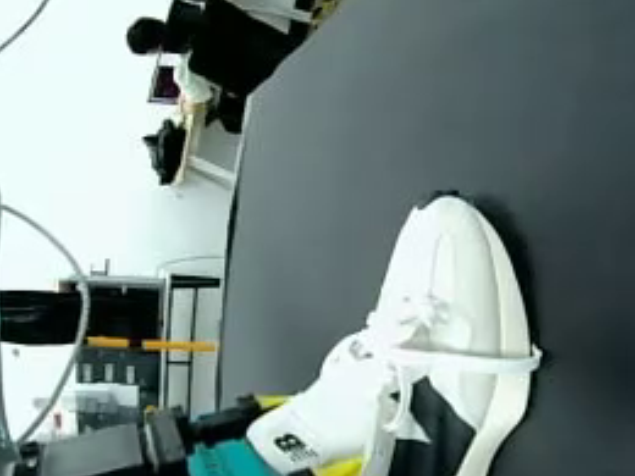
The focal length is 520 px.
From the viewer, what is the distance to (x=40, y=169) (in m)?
2.952

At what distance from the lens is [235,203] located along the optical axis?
1.118 meters

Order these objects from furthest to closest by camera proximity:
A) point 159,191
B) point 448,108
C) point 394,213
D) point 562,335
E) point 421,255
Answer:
point 159,191, point 394,213, point 448,108, point 421,255, point 562,335

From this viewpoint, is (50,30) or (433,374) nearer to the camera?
(433,374)

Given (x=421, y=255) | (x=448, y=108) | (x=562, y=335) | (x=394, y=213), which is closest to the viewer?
(x=562, y=335)

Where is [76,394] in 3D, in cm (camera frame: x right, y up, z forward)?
(-151.9, -89.3, 284.7)

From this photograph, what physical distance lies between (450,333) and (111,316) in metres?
2.607

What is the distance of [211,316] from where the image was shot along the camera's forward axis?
3.325m

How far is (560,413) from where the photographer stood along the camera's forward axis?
0.832 ft

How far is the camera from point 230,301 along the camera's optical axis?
1.047 metres

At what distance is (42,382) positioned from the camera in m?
2.957

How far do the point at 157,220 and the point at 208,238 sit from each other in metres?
0.355

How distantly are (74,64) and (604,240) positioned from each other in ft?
11.449

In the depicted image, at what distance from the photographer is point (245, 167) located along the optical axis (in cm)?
108.1

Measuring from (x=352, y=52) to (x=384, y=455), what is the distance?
1.652 ft

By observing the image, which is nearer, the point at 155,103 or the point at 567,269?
the point at 567,269

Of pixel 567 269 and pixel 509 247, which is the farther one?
pixel 509 247

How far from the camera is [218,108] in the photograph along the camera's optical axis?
2760mm

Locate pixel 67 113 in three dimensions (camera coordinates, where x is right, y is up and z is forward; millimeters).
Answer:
(-1624, 845, 3001)

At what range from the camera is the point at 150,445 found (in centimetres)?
25.9

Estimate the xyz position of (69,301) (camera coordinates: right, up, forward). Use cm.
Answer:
(-127.5, -27.5, 241.2)

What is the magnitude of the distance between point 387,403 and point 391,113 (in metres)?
0.313

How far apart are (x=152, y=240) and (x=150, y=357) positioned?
0.742 metres
